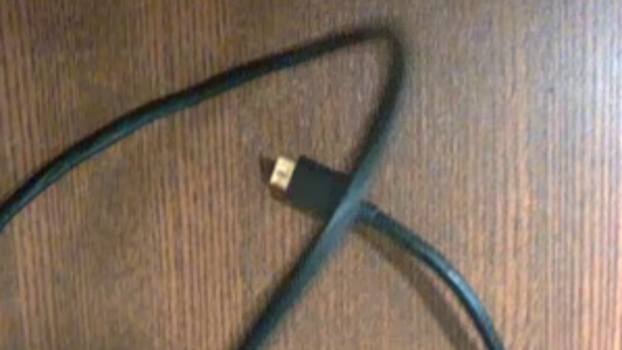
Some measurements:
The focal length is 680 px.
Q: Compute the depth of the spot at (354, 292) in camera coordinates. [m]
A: approx. 0.225 m
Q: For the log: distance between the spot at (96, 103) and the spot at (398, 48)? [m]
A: approx. 0.098 m
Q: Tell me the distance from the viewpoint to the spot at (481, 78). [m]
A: approx. 0.219 m
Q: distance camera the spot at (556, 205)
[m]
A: approx. 0.222 m
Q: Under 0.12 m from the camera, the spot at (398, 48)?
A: no
